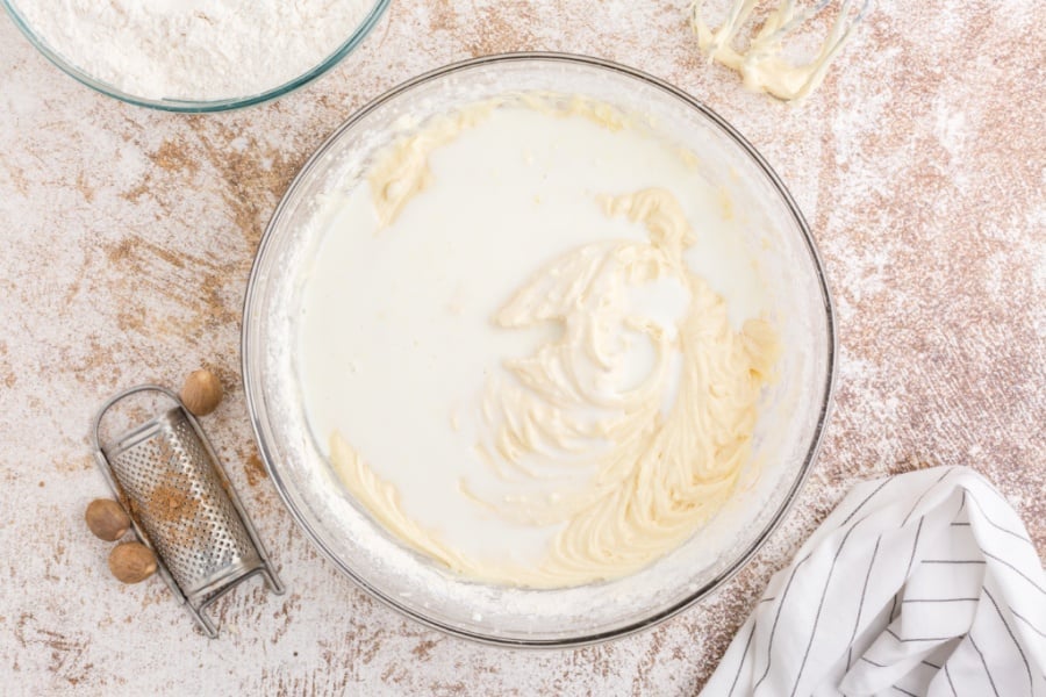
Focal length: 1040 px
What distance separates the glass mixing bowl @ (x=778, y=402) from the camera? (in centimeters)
50.0 cm

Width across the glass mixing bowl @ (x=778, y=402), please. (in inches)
11.0 in

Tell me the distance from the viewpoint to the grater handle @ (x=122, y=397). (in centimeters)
51.4 cm

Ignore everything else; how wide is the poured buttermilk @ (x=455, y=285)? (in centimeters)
17.4 cm

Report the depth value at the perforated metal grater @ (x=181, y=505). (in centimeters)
49.9 cm

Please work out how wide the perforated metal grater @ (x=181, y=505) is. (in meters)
0.051 m

